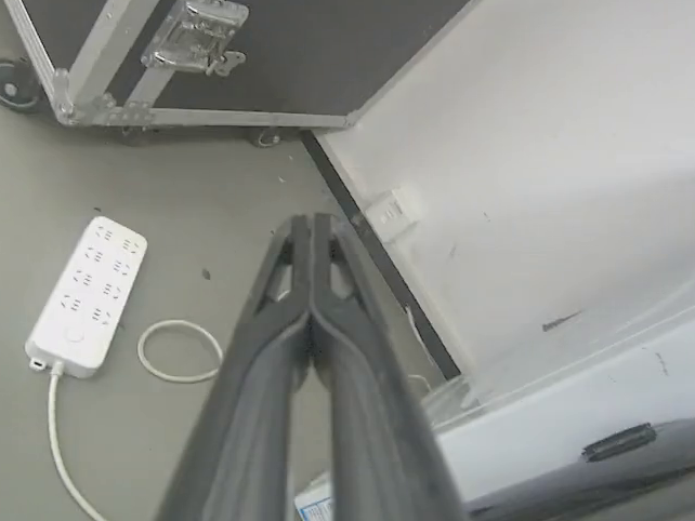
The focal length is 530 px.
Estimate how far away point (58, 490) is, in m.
0.609
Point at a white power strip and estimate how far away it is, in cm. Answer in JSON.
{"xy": [89, 298], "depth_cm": 76.3}
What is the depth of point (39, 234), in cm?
81.4
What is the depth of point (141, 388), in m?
0.752
